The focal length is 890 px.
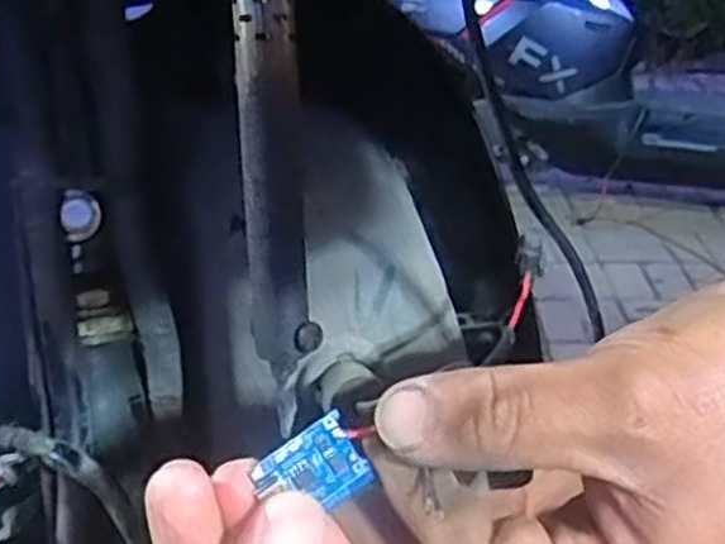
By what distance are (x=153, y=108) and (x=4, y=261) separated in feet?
0.41

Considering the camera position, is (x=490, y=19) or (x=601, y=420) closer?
(x=601, y=420)

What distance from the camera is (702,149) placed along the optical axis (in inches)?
84.27

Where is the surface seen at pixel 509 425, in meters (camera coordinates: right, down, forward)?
(0.033, 0.034, 0.200)

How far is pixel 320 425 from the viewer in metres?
0.22

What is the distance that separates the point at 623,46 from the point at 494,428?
2.23m

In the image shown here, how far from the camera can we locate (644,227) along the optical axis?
237.9 centimetres

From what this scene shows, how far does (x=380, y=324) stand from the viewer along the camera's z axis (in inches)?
12.59

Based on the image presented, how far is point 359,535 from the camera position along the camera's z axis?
23.7cm

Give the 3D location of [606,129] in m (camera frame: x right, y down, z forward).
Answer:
(0.596, -0.348, 2.184)

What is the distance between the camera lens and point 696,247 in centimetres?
236.1

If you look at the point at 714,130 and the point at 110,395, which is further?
the point at 714,130

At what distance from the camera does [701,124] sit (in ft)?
7.12

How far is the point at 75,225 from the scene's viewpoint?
1.095ft

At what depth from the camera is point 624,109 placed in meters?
2.16

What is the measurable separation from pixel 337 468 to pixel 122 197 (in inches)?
6.84

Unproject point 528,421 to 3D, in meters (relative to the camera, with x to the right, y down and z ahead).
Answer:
(0.037, 0.034, 0.199)

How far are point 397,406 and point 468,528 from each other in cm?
3.4

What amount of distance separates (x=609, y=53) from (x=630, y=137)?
9.63 inches

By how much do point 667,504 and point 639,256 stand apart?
2095 mm

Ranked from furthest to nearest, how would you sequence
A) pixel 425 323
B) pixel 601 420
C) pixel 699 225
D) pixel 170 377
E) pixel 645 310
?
1. pixel 699 225
2. pixel 645 310
3. pixel 170 377
4. pixel 425 323
5. pixel 601 420

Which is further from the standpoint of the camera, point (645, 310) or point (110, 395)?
point (645, 310)

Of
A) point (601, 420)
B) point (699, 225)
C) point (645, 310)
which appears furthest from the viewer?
point (699, 225)
